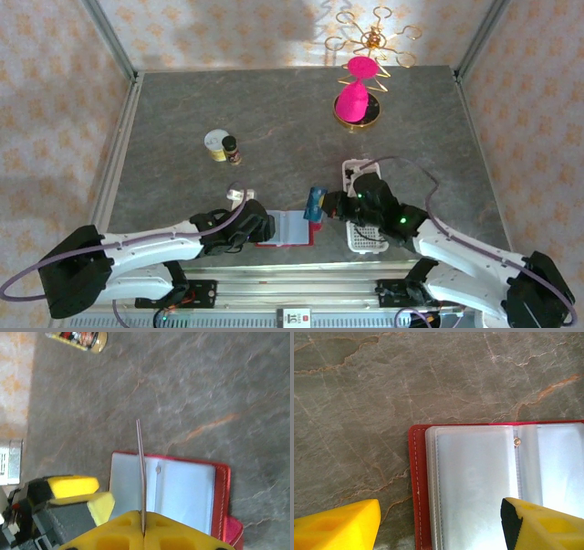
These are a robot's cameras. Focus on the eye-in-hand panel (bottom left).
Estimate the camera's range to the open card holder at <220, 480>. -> I'd say 18.0 centimeters.
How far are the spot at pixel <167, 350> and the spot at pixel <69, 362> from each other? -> My estimate is 26.1 centimeters.
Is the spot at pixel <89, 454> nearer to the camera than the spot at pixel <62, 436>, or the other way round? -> The spot at pixel <89, 454>, by the look of it.
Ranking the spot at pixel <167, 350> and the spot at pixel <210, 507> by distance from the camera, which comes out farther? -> That would be the spot at pixel <167, 350>.
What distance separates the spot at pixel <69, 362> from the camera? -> Close to 43.5 centimeters.
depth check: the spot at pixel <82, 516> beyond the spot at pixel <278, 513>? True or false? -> True.
